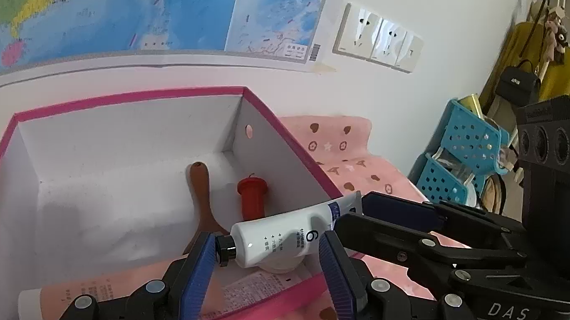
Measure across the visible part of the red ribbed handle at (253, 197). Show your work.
Physical size ≈ 3.1 cm
Endpoints: (240, 200), (267, 195)
Size in the image = √((267 − 240)² + (200 − 195)²) = 27 px
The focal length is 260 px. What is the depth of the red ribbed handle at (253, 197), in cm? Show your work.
Depth = focal length × physical size / size in the image = 260 × 3.1 / 27 = 29.9 cm
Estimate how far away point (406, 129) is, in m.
0.63
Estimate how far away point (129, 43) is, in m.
0.23
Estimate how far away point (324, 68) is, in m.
0.38
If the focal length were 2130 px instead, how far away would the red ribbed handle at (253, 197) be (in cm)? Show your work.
Depth = focal length × physical size / size in the image = 2130 × 3.1 / 27 = 244.6 cm
